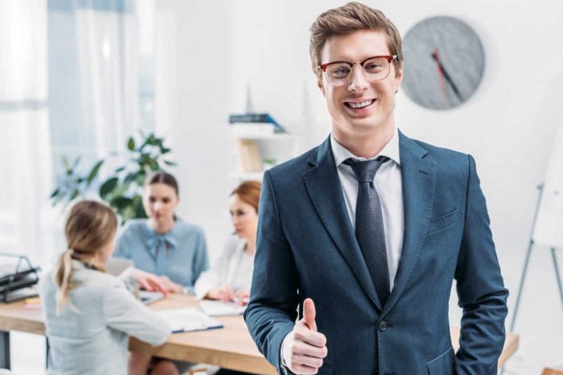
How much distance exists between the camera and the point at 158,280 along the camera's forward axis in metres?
3.11

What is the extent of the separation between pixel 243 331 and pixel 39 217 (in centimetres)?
302

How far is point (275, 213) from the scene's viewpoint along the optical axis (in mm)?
1261

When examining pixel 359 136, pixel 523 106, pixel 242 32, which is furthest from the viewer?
pixel 242 32

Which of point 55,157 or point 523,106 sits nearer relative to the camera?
point 523,106

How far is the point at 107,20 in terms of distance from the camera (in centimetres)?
500

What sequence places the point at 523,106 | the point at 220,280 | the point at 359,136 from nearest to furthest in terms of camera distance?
1. the point at 359,136
2. the point at 220,280
3. the point at 523,106

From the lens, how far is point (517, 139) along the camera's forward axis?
3.78m

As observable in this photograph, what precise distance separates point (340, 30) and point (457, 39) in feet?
9.67

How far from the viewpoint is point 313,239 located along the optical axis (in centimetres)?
121

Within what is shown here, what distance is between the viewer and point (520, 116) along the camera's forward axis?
12.3 ft

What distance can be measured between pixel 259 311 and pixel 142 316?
1.15 meters

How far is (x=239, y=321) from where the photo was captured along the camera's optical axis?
260cm

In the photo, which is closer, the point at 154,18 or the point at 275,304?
the point at 275,304

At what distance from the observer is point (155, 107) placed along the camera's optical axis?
5.13m

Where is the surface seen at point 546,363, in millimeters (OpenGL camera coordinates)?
(1173, -777, -2696)

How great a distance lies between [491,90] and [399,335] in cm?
300

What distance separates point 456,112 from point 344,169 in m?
2.89

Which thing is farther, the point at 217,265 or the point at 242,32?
the point at 242,32

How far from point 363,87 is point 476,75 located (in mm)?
2916

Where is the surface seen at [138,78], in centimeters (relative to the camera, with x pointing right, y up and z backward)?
(-121, 93, -515)

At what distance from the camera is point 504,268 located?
3.87 m

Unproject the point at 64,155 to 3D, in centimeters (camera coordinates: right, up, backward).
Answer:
(-179, 27, -500)
